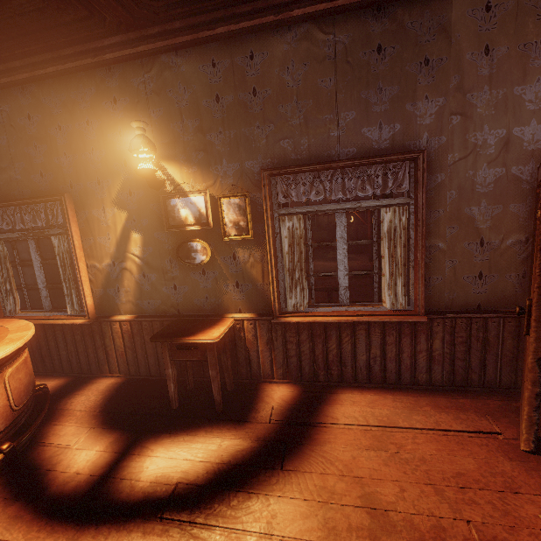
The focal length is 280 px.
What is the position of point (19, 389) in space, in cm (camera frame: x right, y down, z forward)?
(-247, 117, 277)

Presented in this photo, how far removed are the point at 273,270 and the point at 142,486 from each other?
2150mm

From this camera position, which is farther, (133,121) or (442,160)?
(133,121)

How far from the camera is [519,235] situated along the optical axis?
2635mm

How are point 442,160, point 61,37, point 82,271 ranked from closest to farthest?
point 442,160, point 61,37, point 82,271

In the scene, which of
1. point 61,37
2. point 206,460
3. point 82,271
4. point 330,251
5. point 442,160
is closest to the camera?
point 206,460

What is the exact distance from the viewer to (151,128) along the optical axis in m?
3.11

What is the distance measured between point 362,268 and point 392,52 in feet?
41.6

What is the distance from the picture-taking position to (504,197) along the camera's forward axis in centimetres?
260

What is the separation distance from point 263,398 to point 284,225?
1.92 meters

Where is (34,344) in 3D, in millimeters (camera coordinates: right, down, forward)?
(-3365, 1052, 4007)

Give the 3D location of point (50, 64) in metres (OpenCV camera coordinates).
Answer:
(-2.47, -2.32, 3.13)

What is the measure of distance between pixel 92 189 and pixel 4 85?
5.04 ft

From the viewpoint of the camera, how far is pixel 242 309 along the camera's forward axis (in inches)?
131

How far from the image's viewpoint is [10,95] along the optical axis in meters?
3.36

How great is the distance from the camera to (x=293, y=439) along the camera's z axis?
8.28 ft

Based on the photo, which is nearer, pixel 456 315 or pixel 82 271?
pixel 456 315

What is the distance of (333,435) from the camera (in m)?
2.52

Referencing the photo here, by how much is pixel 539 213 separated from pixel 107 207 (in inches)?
162

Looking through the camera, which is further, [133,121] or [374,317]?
[133,121]

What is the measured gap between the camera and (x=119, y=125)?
125 inches

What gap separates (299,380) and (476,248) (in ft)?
7.63

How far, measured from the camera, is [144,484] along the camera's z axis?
220 centimetres
